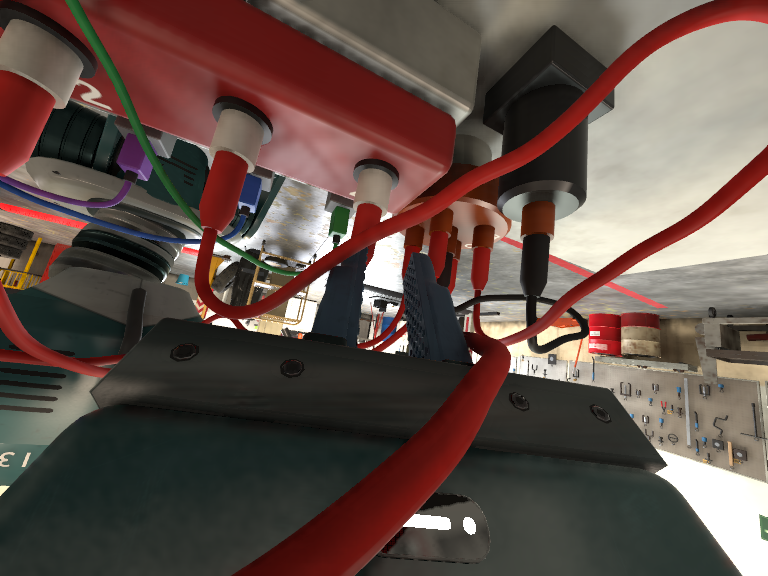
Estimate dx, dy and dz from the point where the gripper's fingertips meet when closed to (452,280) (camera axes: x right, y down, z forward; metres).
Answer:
(0.073, 0.005, 0.158)

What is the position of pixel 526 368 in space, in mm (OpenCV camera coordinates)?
(2865, 1618, 5722)

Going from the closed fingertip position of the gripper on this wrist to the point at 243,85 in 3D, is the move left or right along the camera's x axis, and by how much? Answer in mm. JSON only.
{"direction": "left", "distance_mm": 68}

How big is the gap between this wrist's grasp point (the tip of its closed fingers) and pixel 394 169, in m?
0.065

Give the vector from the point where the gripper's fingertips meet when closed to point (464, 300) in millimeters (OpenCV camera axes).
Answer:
(1404, 231, 4815)

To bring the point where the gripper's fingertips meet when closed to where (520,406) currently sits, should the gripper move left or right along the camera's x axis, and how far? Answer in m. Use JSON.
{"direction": "right", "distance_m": 0.029}

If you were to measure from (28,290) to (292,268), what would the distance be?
3817 mm

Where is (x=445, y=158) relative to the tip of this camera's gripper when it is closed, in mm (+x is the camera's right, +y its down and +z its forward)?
(36, -65, 19)

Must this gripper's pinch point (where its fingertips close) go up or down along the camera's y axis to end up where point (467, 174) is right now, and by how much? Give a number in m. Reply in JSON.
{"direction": "up", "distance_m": 0.025}

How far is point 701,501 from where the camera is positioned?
3287 millimetres

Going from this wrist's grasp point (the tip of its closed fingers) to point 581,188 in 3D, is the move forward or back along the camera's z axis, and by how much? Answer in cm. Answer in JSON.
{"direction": "forward", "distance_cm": 2.2}

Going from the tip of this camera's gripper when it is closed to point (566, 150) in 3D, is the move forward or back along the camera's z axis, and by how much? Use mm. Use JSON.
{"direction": "forward", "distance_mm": 22}

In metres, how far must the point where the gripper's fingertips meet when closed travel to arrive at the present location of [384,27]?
0.130

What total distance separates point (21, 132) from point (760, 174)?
27.0 centimetres

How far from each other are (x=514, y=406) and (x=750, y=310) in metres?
4.921

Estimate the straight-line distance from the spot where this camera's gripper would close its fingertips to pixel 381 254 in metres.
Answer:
3.105

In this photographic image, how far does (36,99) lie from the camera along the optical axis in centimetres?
12.0

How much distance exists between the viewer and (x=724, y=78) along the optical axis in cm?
19.3

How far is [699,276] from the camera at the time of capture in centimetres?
242.1

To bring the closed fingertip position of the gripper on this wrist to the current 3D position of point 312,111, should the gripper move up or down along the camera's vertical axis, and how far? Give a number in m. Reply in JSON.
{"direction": "up", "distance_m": 0.077}
